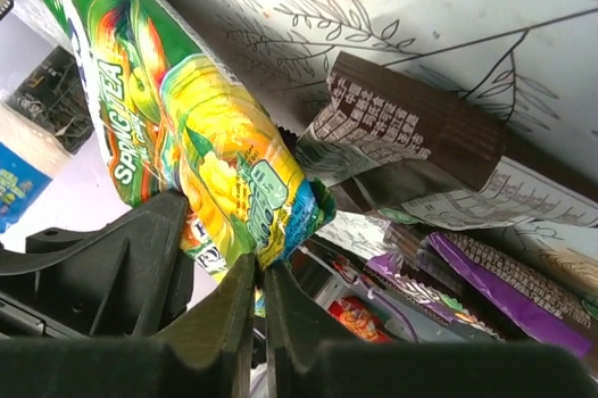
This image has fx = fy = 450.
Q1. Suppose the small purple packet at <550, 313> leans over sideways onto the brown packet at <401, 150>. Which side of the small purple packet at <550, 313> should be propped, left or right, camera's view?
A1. left

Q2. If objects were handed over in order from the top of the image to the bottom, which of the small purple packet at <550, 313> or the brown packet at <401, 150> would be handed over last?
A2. the small purple packet

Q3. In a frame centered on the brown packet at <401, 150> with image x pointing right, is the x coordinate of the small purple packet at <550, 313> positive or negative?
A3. positive

